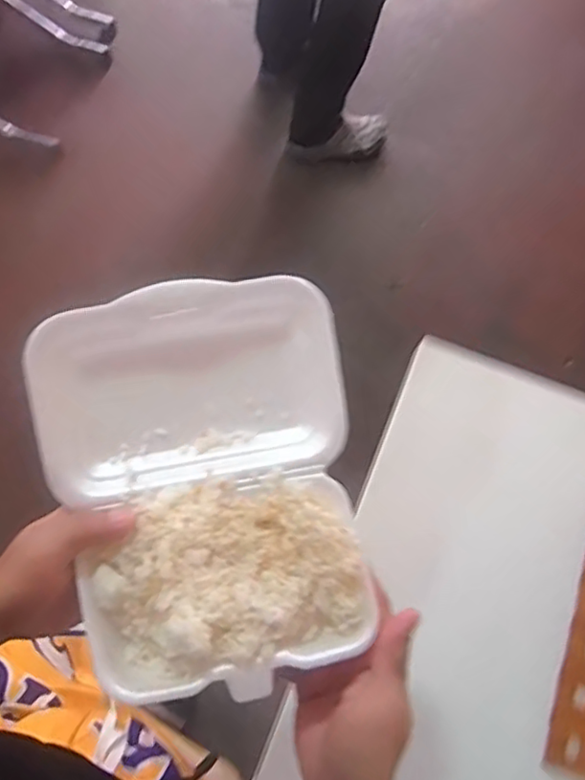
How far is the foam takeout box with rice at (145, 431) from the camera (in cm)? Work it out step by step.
Endpoints: (169, 281), (240, 703)
Physical span ≈ 25.2 cm
Span in pixels = √((240 - 169)² + (703 - 281)²) = 428 px
Focal length ≈ 630 px
Distance = focal length · physical span / span in pixels = 630 · 25.2 / 428 = 37.1 cm
